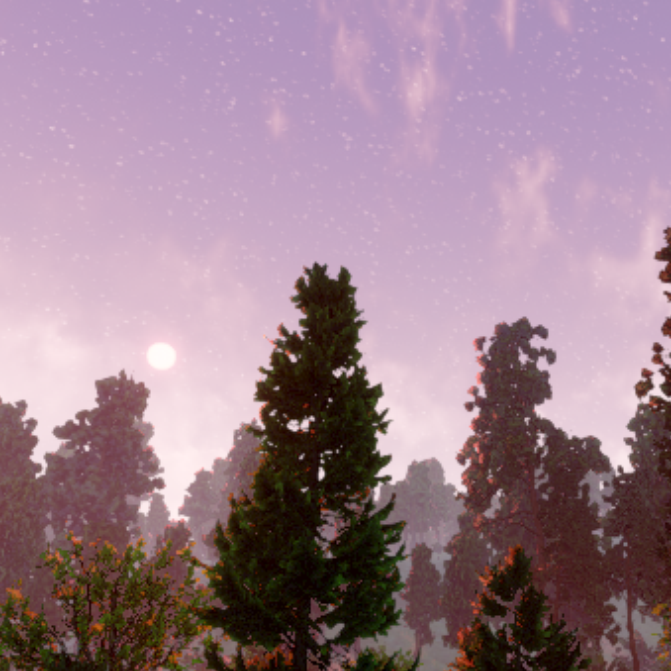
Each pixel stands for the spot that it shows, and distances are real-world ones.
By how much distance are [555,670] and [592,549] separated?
153 ft

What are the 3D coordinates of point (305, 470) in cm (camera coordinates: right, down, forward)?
(-106, 561, 2572)

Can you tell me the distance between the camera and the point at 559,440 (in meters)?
74.5

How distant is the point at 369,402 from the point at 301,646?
8923 millimetres

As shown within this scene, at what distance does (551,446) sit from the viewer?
238ft

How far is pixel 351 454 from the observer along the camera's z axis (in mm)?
21444

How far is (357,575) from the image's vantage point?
819 inches

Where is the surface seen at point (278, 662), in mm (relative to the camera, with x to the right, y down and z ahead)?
(-2140, 12631, 23607)

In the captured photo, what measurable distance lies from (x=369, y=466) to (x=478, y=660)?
38.4 ft

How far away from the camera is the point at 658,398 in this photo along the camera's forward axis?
167ft

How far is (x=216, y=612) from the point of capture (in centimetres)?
1959

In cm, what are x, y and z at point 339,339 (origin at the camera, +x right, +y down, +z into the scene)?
(31, 32, 2365)

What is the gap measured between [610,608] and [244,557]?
2266 inches

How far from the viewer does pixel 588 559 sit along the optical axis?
65.1 metres

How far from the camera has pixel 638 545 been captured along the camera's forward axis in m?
62.5

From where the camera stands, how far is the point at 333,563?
2136 cm

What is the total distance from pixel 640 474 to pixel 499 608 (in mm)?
48875

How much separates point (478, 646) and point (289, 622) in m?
10.8
